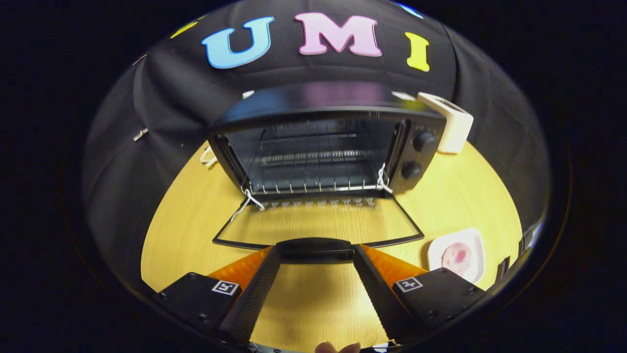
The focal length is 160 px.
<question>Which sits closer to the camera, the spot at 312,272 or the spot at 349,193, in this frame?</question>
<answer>the spot at 312,272</answer>
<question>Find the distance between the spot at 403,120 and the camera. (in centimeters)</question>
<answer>about 16.1 centimeters</answer>
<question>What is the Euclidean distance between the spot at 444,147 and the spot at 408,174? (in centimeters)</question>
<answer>about 29.7 centimeters</answer>
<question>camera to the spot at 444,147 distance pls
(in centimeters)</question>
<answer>about 36.1 centimeters</answer>
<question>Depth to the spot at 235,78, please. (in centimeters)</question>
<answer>about 45.9 centimeters</answer>
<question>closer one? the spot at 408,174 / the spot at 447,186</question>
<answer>the spot at 408,174</answer>
